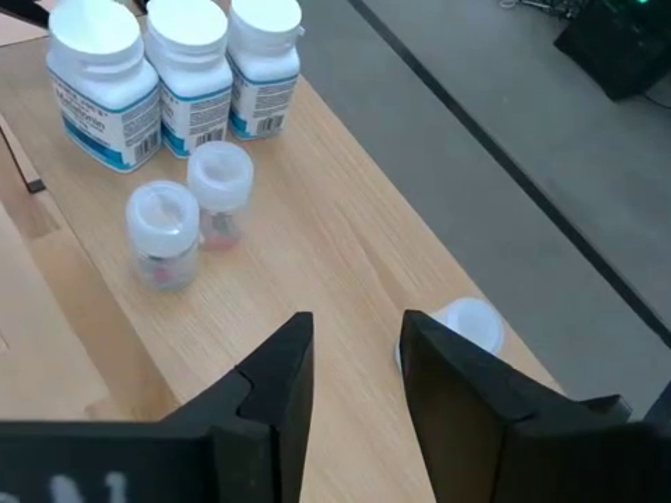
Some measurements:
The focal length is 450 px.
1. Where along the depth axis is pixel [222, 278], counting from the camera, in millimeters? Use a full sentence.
The distance from the camera to pixel [222, 278] is 256 millimeters.
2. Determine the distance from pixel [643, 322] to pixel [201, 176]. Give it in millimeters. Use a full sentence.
The Euclidean distance from pixel [643, 322] to pixel [201, 176] measures 1949 millimeters.
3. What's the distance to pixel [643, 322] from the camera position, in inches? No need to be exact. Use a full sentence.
Pixel [643, 322] appears at a camera distance of 68 inches.
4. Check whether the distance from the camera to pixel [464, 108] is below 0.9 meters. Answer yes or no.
No
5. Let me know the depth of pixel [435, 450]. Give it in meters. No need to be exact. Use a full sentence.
Seen from the camera, pixel [435, 450] lies at a depth of 0.08 meters.
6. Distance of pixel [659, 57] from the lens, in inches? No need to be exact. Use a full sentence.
The camera sees pixel [659, 57] at a depth of 84 inches.
